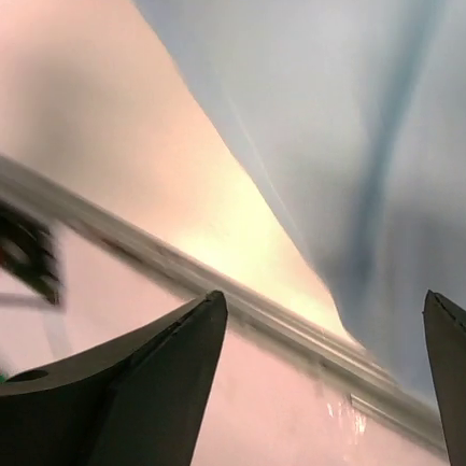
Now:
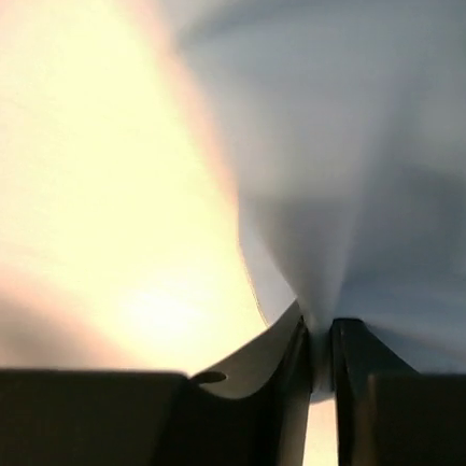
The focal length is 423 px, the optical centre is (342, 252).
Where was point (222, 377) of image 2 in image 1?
on the gripper
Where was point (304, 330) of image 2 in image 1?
on the gripper
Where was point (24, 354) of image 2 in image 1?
[54, 93]
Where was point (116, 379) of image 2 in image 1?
on the gripper
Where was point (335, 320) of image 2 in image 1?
on the gripper
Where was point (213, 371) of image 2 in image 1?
on the gripper
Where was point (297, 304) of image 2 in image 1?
on the gripper
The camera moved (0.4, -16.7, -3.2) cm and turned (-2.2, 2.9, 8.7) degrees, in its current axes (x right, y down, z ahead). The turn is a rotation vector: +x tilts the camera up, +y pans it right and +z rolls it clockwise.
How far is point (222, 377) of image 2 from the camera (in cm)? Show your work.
Match in image 1: it moves with the camera, so can't triangulate
Depth ≈ 7.4 cm
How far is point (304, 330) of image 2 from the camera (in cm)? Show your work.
Match in image 1: it moves with the camera, so can't triangulate
Depth ≈ 10.4 cm
